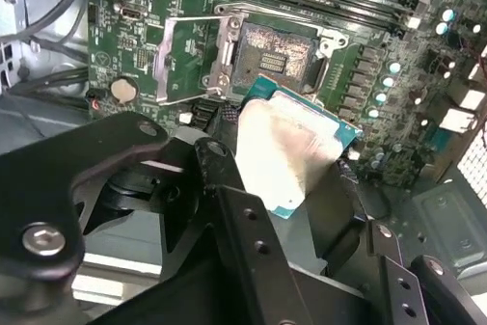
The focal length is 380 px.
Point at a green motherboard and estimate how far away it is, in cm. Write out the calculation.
Pixel: (340, 23)
Endpoints: (90, 65), (464, 65)
Apparent size = 464 - 90 = 374 px
Actual size ≈ 29.5 cm
Depth = focal length * actual size / apparent size = 380 * 29.5 / 374 = 30.0 cm
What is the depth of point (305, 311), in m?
0.068
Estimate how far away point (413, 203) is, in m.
0.316
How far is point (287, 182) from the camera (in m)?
0.155
